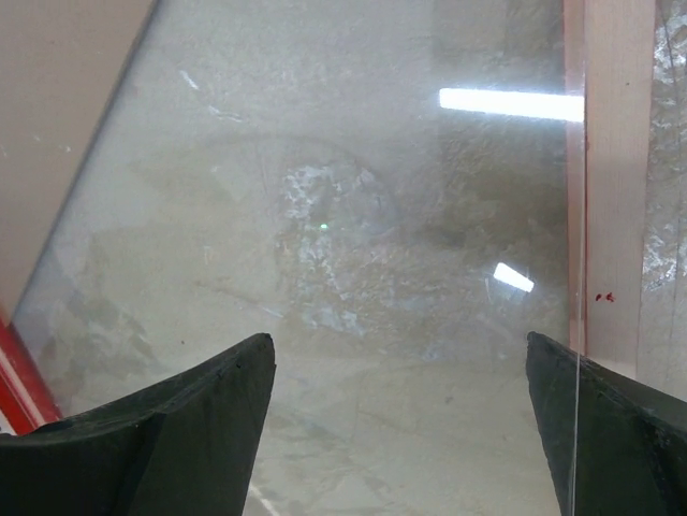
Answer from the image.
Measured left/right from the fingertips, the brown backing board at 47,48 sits 13.8 cm to the left.
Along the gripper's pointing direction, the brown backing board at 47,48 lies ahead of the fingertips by 10.2 cm.
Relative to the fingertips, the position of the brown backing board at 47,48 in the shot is higher.
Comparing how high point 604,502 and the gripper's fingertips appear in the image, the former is lower.
